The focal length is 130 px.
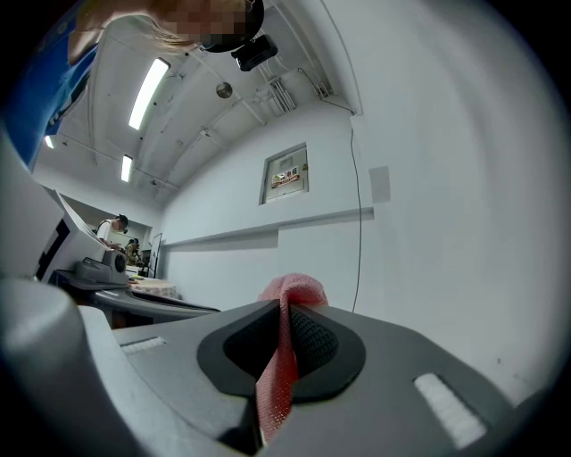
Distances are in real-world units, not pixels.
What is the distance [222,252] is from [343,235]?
134.0 cm

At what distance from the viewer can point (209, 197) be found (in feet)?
5.89

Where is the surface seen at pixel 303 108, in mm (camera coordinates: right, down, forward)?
(231, -1483, 1279)

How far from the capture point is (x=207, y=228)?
156.9cm

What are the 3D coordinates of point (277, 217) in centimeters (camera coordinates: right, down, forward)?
(-5.7, -10.9, 101.4)

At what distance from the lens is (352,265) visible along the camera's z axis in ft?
2.30

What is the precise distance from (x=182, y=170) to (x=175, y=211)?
0.99 m

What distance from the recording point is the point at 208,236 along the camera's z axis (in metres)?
1.52

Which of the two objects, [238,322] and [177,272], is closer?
[238,322]

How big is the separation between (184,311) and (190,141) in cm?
317.8

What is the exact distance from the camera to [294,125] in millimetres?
1248

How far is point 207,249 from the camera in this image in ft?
5.62

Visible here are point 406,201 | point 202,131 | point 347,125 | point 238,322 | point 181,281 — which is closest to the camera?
point 238,322

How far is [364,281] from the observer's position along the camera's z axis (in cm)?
64.3

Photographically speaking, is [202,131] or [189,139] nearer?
[202,131]

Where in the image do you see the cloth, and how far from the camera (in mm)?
(291,290), 104 mm

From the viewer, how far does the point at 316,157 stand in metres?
0.97

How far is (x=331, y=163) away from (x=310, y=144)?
0.34m
